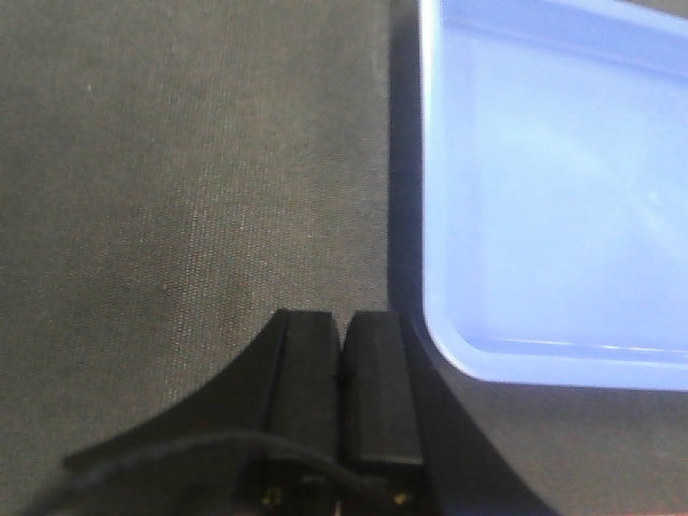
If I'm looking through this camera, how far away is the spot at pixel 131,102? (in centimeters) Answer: 28.6
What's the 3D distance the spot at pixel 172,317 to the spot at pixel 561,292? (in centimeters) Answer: 22.7
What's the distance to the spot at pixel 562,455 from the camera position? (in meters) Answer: 0.298
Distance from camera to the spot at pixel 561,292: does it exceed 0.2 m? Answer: Yep
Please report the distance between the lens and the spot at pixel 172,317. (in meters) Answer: 0.260
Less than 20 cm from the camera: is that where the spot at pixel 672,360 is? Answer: Nope
